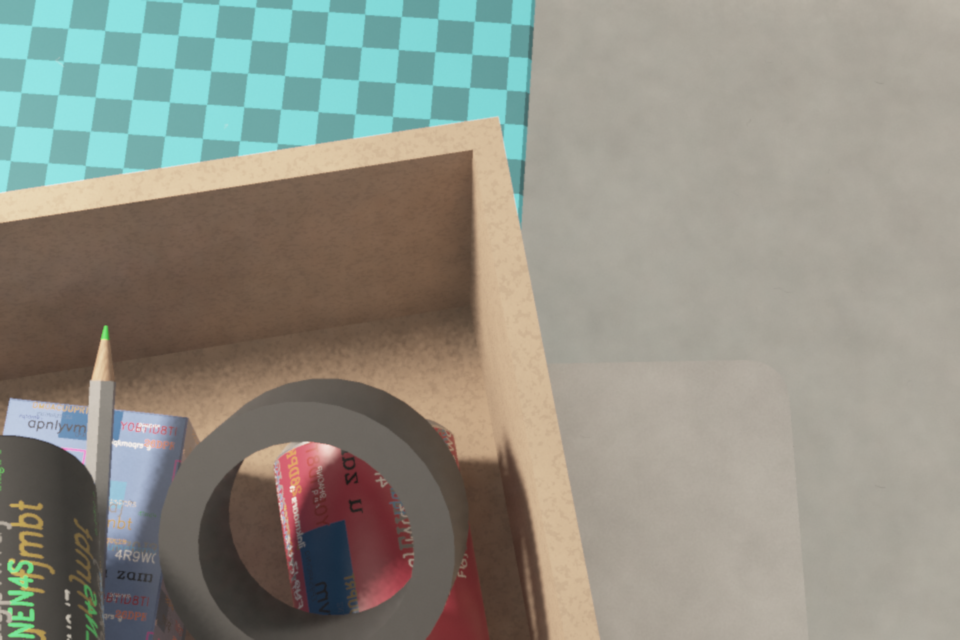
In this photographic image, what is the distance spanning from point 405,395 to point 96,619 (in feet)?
0.748

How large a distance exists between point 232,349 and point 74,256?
0.134 meters

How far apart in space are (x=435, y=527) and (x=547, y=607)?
53 mm

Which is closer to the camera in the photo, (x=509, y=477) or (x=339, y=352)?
(x=509, y=477)

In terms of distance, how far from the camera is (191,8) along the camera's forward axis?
35.07 inches

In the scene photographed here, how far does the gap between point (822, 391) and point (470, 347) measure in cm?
69.1

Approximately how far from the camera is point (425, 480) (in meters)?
0.659

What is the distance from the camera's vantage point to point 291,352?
83.3cm

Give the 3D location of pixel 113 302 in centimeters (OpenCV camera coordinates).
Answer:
(-14.6, -0.7, 76.3)

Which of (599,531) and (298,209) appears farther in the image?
(599,531)

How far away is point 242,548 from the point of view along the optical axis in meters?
0.805

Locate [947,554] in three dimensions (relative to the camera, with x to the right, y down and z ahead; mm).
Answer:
(348, 175, 1430)

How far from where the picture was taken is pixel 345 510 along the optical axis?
2.416 ft

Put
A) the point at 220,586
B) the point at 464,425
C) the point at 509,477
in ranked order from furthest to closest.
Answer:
the point at 464,425 → the point at 509,477 → the point at 220,586

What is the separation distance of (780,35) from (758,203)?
0.151 m

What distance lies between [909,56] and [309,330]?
87.2 cm

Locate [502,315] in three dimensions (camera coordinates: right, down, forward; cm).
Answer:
(0.8, -0.2, 67.0)

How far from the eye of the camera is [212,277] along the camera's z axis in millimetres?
756

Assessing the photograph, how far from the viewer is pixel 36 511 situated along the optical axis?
2.093ft

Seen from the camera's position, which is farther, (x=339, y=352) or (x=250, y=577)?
(x=339, y=352)

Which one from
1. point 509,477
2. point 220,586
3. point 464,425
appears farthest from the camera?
point 464,425

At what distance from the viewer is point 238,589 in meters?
0.699

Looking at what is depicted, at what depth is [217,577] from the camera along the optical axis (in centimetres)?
68.6
